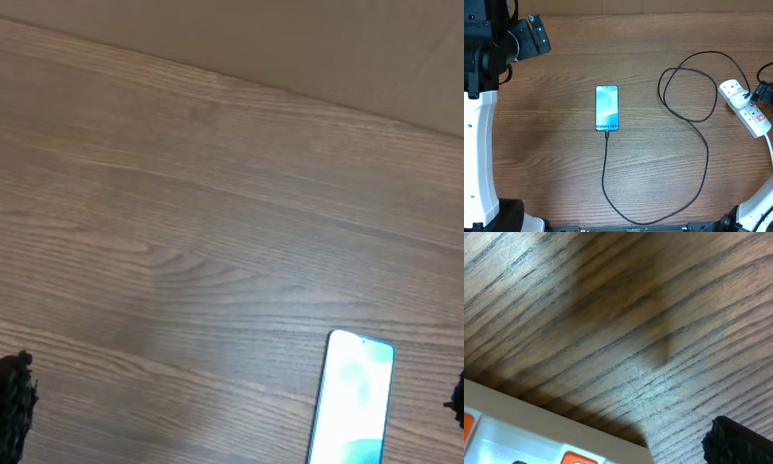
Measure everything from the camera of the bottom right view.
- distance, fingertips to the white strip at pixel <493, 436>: 35mm
